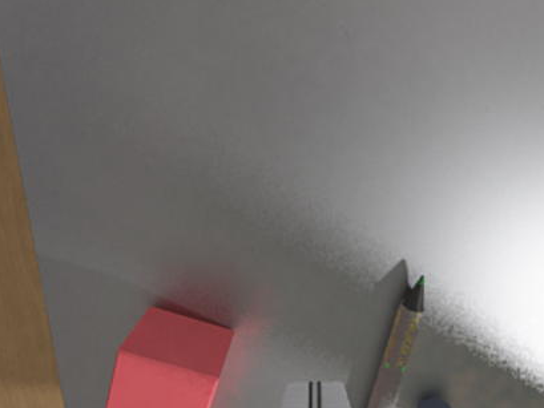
sideways and vertical correction to aim the gripper at the block? left 7.5 cm and down 7.4 cm
sideways and vertical correction to aim the gripper at the surface at [326, 169]? right 0.7 cm and up 2.8 cm
sideways and vertical correction to aim the gripper at the surface at [162, 1]? left 6.4 cm and up 10.0 cm
how far ahead along the gripper direction is the marker approx. 9.9 cm
Tell me the distance between the camera and the block. approx. 19.5 cm
How far apart sideways are the gripper tips and the marker, and in what direction? right 4.5 cm
Would the gripper still be short of the surface at [333, 247] after advancing 26 cm in the direction it points? True or false? false
what's the forward distance to the surface at [162, 1] from the fingertips along the gripper's axis approx. 11.9 cm
